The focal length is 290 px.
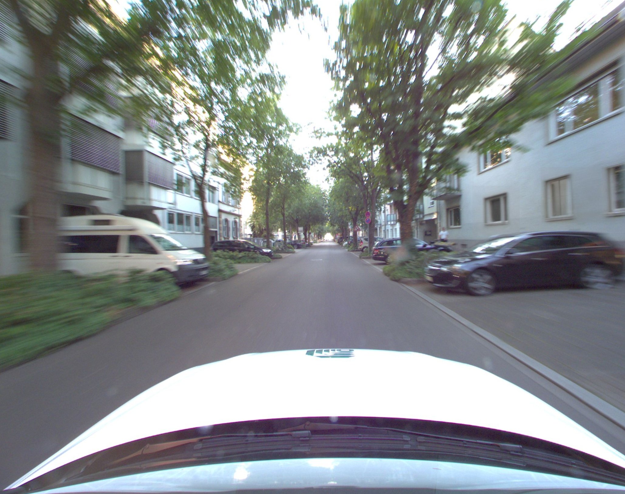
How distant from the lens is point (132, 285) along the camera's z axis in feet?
22.8

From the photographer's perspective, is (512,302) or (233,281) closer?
(512,302)

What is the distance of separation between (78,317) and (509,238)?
9233 millimetres

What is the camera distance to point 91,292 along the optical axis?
19.5 ft

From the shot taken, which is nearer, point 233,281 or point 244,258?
point 233,281

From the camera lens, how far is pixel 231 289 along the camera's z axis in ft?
30.8

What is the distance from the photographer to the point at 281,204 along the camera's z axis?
31218mm

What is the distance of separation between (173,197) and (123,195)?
527cm

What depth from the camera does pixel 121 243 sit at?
9.56m

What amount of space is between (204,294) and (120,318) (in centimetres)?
279

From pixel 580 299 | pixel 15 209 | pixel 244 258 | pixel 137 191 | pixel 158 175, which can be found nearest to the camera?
pixel 580 299

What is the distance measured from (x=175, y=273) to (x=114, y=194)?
936 centimetres

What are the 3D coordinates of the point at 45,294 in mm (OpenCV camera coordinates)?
(-4666, 810, 5420)

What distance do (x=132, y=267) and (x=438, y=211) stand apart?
21.5 metres

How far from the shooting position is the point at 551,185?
1140cm

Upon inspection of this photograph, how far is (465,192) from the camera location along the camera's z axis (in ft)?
61.7

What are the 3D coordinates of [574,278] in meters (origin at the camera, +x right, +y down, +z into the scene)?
(6.32, 0.74, 6.81)

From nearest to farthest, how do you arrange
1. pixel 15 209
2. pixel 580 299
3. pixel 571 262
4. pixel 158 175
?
pixel 580 299
pixel 571 262
pixel 15 209
pixel 158 175

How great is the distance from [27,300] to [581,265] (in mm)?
11098

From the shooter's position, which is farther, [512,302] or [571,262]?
[571,262]

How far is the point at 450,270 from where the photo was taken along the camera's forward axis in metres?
7.04

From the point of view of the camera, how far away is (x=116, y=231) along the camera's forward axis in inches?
381

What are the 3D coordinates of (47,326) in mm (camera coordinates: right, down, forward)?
(-3997, 1180, 4699)
